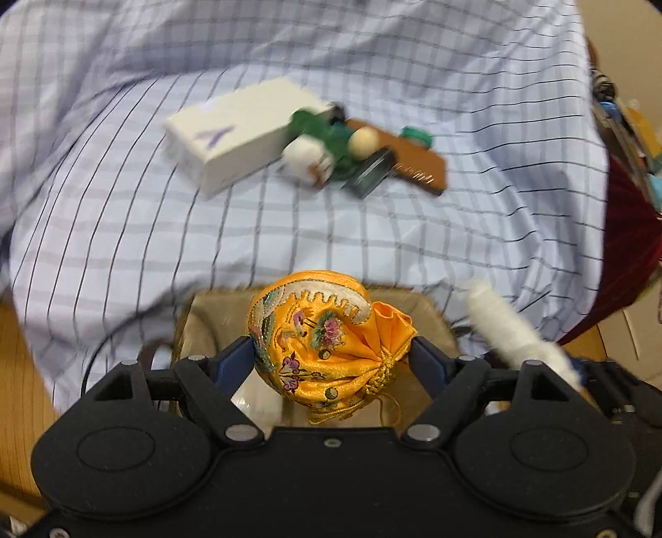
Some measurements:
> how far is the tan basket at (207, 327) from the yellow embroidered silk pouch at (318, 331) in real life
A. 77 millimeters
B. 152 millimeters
B.
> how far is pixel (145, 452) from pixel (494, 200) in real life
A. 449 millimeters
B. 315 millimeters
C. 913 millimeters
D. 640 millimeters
A.
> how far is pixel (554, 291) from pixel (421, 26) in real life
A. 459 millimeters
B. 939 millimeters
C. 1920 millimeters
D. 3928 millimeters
A.
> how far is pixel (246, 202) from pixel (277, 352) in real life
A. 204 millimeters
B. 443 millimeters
A.
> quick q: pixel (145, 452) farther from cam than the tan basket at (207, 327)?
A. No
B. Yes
A.
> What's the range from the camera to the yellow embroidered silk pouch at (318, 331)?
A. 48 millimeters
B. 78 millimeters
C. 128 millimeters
C.
